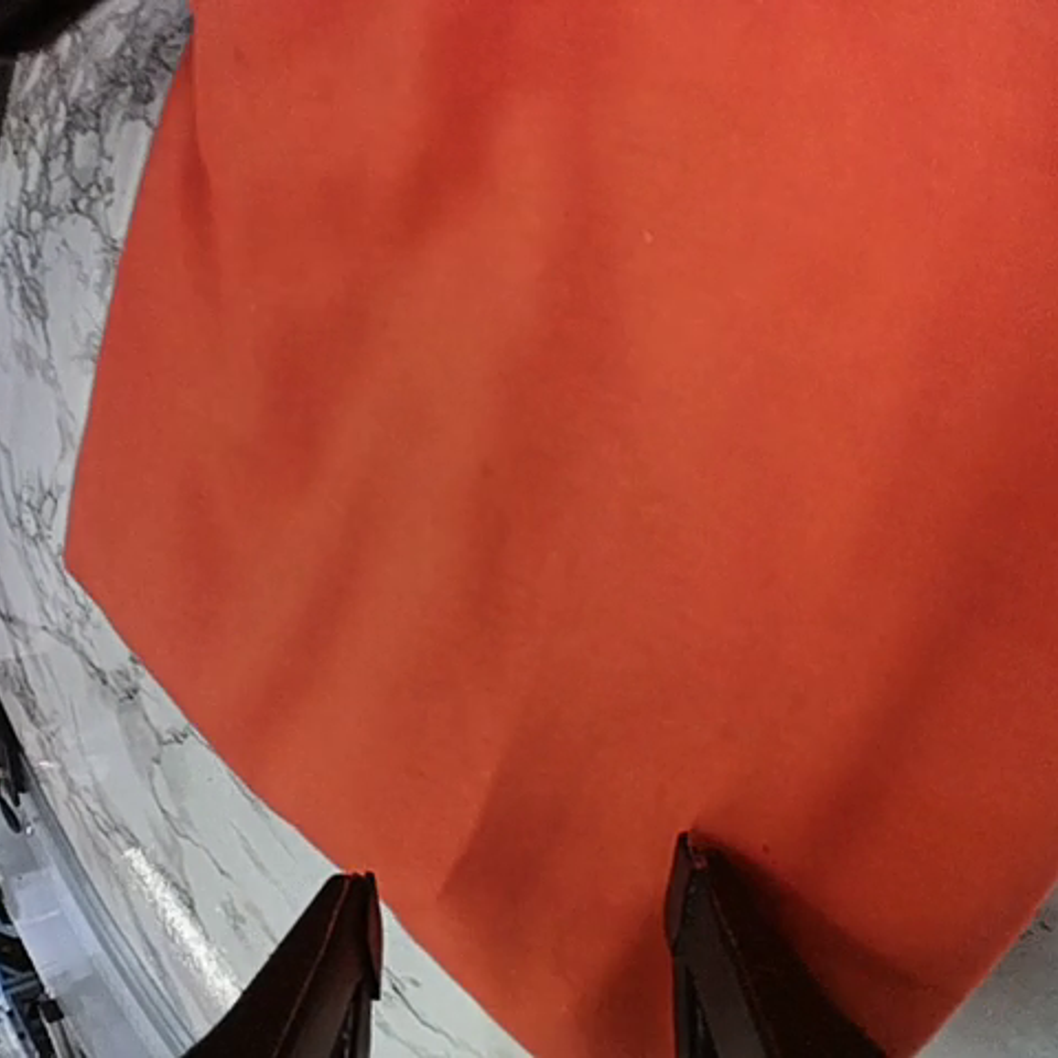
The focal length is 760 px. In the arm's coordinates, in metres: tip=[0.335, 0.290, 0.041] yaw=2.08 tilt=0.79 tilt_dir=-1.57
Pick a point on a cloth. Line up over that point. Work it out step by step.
Cloth: pixel (651, 419)
Where the gripper would land: (579, 860)
Offset right in the picture ~ 0.010 m
Offset up in the picture ~ 0.064 m
Picture right, in the arm's axes = (cos(yaw), sin(yaw)) = (cos(2.08), sin(2.08)) = (-0.487, 0.873)
Picture up, in the arm's axes = (-sin(yaw), cos(yaw)) = (-0.873, -0.487)
Move = offset right * picture right + offset up * picture up = 0.010 * (-0.487, 0.873) + 0.064 * (-0.873, -0.487) = (-0.061, -0.022) m
New position = tip + move = (0.335, 0.290) + (-0.061, -0.022) = (0.274, 0.268) m
Length of the move = sqrt((-0.061)**2 + (-0.022)**2) = 0.065 m
Lined up before moving (within 0.02 m)? 0.065 >= 0.02, so no
